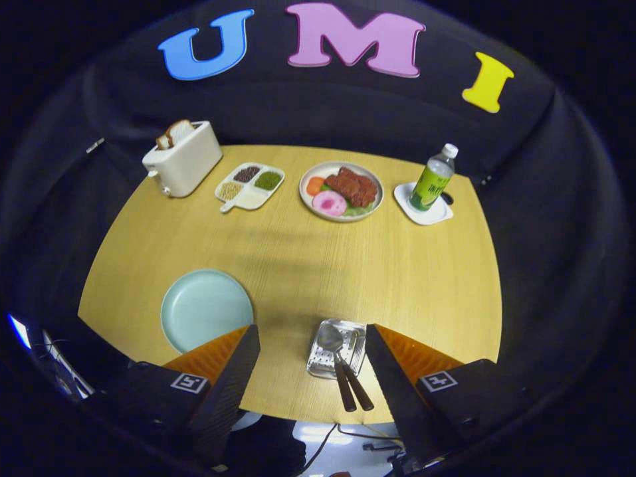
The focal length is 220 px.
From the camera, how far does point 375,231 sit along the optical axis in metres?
0.46

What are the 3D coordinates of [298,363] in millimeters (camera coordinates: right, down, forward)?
(-31, 234, 302)

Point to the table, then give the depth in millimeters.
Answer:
(403,278), 390 millimeters

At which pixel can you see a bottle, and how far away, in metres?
(432,177), 0.365 metres

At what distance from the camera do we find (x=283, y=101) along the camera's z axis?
0.47 meters

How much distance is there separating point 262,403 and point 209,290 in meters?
0.26

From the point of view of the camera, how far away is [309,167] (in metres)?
0.58

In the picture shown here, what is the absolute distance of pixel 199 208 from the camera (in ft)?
1.65

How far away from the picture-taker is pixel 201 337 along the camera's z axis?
0.32 metres

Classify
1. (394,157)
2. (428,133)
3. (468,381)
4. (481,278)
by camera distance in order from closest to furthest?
(468,381), (481,278), (428,133), (394,157)

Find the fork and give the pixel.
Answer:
(359, 390)

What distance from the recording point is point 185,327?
1.076 ft

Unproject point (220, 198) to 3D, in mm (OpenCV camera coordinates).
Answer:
(-244, -117, 505)

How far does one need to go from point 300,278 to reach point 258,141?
52.8 cm

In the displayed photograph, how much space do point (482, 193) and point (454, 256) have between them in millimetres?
522

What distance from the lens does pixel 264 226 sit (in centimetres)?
46.9

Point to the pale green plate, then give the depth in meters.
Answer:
(206,307), 0.356 meters

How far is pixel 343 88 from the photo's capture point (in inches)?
16.47

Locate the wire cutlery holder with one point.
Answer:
(323,362)

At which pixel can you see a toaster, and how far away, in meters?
(184, 160), 0.452 meters

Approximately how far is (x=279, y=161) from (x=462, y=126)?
0.56 m

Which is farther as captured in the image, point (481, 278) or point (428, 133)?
point (428, 133)

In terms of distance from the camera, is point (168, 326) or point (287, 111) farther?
point (287, 111)
